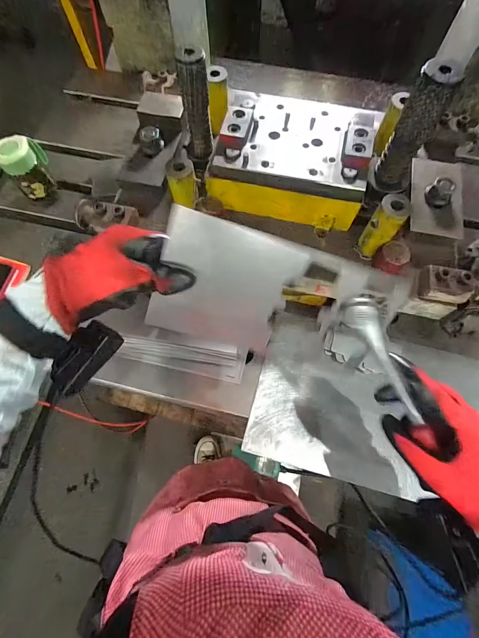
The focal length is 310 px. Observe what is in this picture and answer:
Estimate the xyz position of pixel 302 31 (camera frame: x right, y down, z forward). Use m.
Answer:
(0.351, -1.596, 1.728)

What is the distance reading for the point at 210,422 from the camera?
125.8 centimetres

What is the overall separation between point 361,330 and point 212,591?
0.213 meters

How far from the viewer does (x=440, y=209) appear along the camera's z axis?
0.507 m

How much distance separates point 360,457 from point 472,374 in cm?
26.7

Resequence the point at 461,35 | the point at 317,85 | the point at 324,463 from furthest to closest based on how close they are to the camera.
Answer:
1. the point at 317,85
2. the point at 461,35
3. the point at 324,463

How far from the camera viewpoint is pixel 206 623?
18.2cm

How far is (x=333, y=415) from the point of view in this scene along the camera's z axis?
0.538 meters

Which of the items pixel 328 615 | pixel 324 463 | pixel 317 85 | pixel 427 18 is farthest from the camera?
pixel 427 18

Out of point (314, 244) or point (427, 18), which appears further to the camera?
point (427, 18)

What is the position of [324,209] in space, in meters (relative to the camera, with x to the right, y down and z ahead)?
(0.130, -0.166, 0.475)

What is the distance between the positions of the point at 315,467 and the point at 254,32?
2173 mm

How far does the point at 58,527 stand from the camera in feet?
4.212

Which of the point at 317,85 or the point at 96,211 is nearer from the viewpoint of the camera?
the point at 96,211

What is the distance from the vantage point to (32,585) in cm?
120.9

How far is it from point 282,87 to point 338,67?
0.882 metres

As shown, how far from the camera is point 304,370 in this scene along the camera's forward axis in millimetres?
560

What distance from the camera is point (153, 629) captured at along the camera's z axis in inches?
7.04

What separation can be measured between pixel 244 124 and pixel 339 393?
45.9 centimetres

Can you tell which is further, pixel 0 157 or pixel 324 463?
pixel 0 157

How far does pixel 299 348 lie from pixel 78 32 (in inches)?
44.41

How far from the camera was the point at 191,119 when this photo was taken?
0.446 meters

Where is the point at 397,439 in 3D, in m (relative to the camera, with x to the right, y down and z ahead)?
(0.144, 0.110, 0.285)
